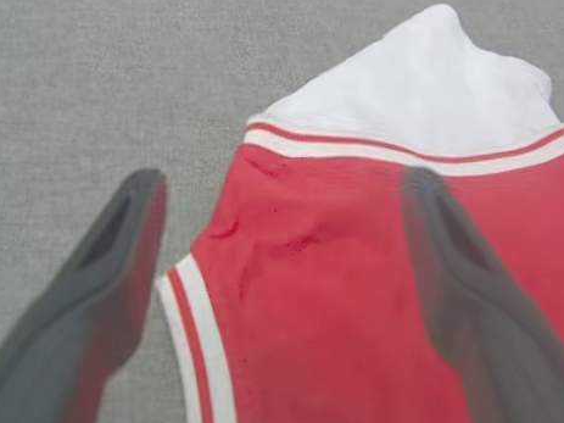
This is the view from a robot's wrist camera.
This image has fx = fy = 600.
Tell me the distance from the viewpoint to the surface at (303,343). Somewhere near 20.4 cm.
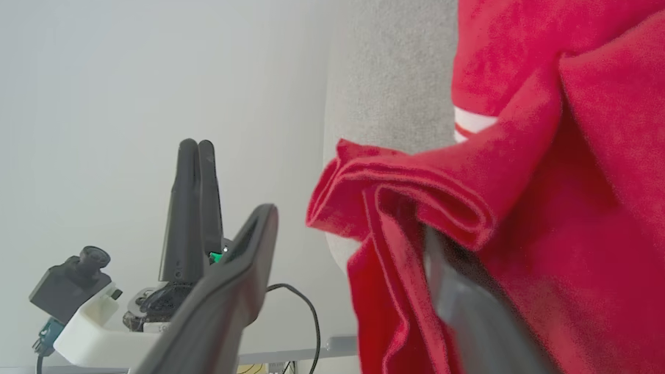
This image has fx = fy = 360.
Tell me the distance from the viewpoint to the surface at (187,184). Somewhere near 23.2 cm.
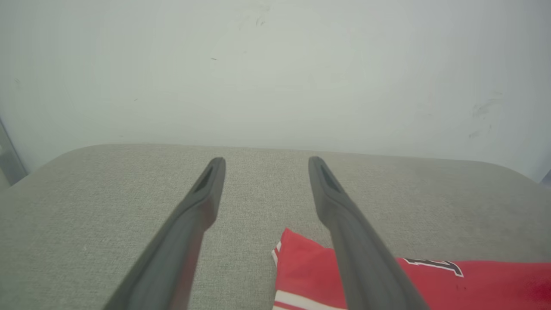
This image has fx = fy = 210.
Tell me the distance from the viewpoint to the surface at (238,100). Somewhere near 58.4 cm.
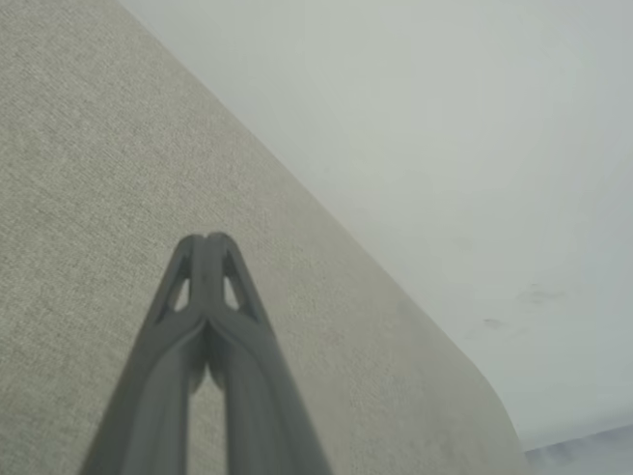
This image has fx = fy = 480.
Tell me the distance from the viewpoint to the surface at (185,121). Somewhere near 34.7 cm.
